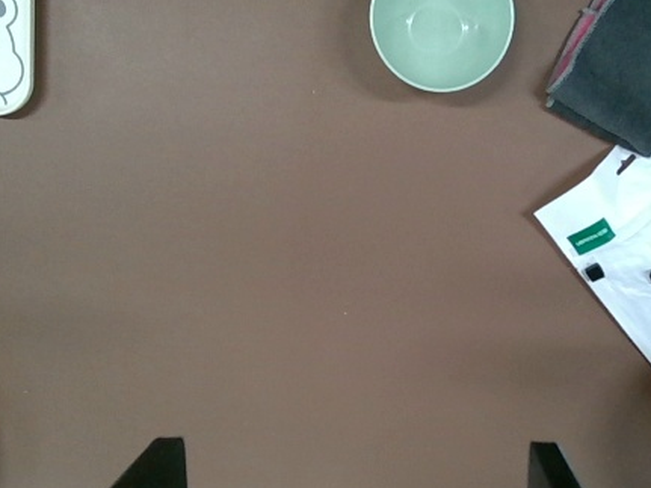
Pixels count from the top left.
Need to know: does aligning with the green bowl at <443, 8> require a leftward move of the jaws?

no

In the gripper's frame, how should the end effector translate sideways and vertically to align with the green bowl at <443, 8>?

right by 2.1 inches and up by 8.9 inches

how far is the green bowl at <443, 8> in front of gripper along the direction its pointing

15.1 inches

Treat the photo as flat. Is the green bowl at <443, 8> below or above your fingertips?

above

